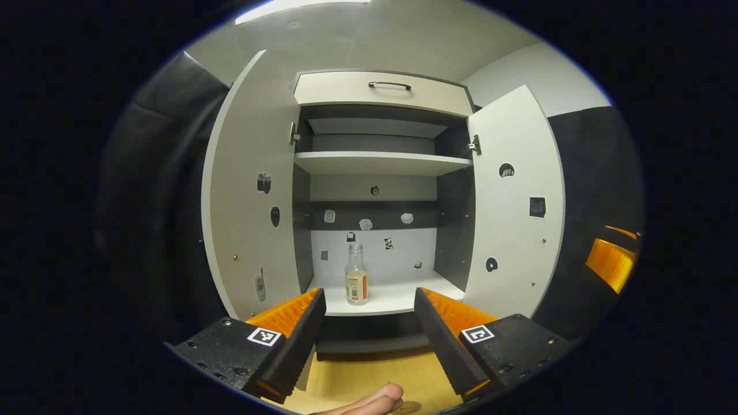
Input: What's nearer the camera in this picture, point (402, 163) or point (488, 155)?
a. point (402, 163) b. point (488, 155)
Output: b
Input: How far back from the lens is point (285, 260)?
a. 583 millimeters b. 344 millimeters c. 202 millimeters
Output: b
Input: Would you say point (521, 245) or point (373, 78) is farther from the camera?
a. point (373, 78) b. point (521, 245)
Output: a
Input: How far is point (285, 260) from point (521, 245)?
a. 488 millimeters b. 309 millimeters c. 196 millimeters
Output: a
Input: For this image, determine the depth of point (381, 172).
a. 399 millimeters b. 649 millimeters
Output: b
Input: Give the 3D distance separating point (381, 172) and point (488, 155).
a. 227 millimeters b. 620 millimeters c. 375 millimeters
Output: c
